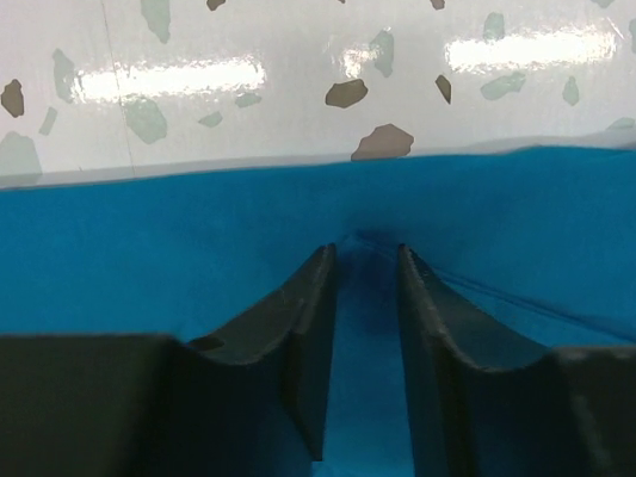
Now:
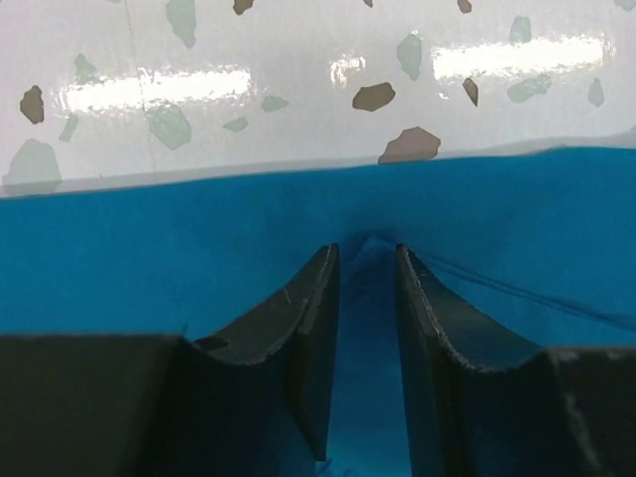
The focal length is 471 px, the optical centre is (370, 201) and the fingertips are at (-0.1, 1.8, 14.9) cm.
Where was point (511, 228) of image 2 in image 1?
[484, 227]
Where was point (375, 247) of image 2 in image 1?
[355, 246]
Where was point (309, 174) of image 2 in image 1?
[282, 170]
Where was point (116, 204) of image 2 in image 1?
[94, 197]
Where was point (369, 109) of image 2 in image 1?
[341, 105]
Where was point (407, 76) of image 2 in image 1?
[379, 73]
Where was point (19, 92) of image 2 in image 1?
[0, 85]
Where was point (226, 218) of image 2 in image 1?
[201, 214]
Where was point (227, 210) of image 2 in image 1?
[202, 205]
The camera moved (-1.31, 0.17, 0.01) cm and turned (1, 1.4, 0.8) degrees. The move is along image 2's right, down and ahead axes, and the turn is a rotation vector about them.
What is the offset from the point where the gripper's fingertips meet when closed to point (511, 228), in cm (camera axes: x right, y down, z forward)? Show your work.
Match in image 1: (484, 227)
Lens distortion: small
Without the rotation = (484, 227) rotated by (-1, -1.4, -0.8) degrees = (472, 234)
Parallax in x = 472 - 511 = -39 px
Pixels from centre = 472 - 370 = 102 px
Depth = (focal length * move right - pixels from centre * move ahead) / parallax = (471 * (-1.31) - 102 * 0.01) / (-39) = (-617.01 - 1.02) / (-39) = -618.03 / (-39) = 15.8 cm
Right of the camera = (x - centre x) * depth / focal length = (511 - 370) * 15.8 / 471 = 4.7 cm
Down from the camera = (y - centre y) * depth / focal length = (228 - 201) * 15.8 / 471 = 0.9 cm
From the fingertips = (right, down, depth) - fingertips = (4.7, 0.9, 15.8) - (-0.1, 1.8, 14.9) = (4.8, -0.9, 0.9) cm
Between the fingers? maybe
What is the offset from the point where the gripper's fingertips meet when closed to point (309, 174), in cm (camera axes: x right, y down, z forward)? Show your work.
Match in image 1: (282, 170)
Lens distortion: small
Without the rotation = (282, 170) rotated by (-1, -1.4, -0.8) degrees = (270, 179)
Parallax in x = 270 - 309 = -39 px
Pixels from centre = 270 - 370 = -100 px
Depth = (focal length * move right - pixels from centre * move ahead) / parallax = (471 * (-1.31) - (-100) * 0.01) / (-39) = (-617.01 - (-1)) / (-39) = -616.01 / (-39) = 15.8 cm
Right of the camera = (x - centre x) * depth / focal length = (309 - 370) * 15.8 / 471 = -2.0 cm
Down from the camera = (y - centre y) * depth / focal length = (174 - 201) * 15.8 / 471 = -0.9 cm
From the fingertips = (right, down, depth) - fingertips = (-2.0, -0.9, 15.8) - (-0.1, 1.8, 14.9) = (-1.9, -2.7, 0.9) cm
Between the fingers? no
